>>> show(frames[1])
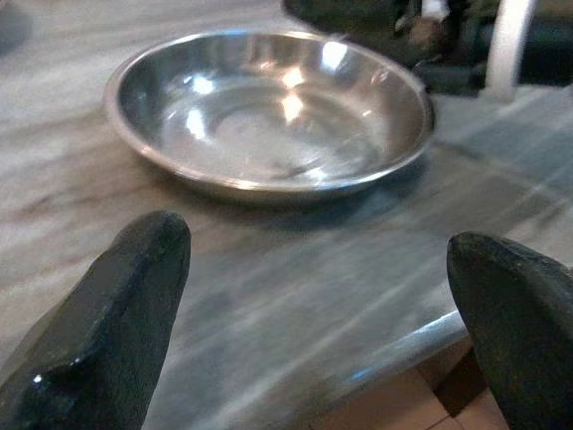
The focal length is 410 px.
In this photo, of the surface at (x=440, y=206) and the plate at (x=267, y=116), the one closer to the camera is the surface at (x=440, y=206).
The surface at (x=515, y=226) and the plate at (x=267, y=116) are 12.9cm apart.
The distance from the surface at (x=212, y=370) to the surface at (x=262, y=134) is 12.2cm.
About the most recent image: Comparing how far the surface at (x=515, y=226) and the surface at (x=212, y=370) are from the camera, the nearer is the surface at (x=212, y=370).
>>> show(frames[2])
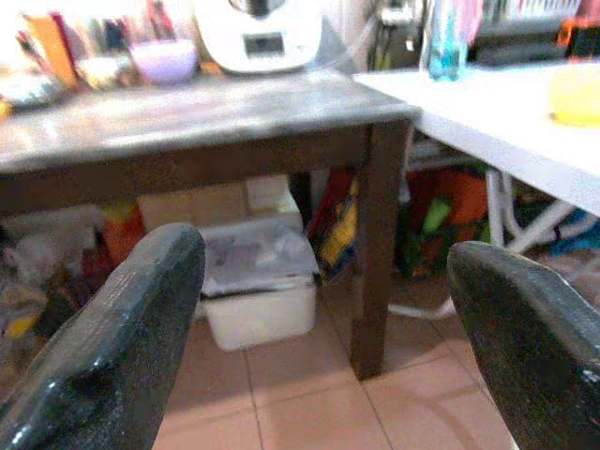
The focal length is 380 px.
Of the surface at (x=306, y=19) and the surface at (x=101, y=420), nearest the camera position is the surface at (x=101, y=420).
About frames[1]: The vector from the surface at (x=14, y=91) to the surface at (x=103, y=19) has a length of 10.9cm.
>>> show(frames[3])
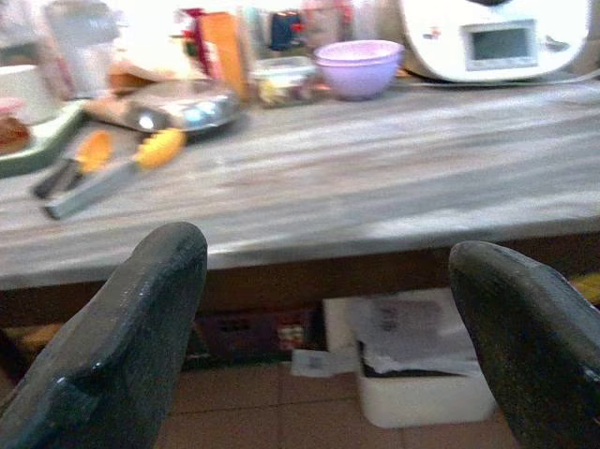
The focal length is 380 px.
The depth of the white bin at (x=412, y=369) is 72.7cm.
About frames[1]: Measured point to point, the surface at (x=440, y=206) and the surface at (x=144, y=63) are 15.9cm apart.
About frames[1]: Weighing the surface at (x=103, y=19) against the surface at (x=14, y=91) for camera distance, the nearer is the surface at (x=14, y=91).
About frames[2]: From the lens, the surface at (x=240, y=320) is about 100.5cm away.
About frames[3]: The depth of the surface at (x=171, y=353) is 7.7cm.
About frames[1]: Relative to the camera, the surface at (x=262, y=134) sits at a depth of 20.3cm.
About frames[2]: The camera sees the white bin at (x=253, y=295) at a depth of 95.7cm.
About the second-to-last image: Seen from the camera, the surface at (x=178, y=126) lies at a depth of 55.4cm.
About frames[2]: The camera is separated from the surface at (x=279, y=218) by 113.6cm.
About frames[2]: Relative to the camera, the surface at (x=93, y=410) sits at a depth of 5.6cm.
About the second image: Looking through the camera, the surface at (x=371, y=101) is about 62.1cm away.
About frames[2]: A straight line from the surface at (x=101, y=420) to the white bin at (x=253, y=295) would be 91.8cm long.
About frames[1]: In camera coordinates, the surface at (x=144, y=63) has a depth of 20.3cm.
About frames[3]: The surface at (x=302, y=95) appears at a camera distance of 63.6cm.
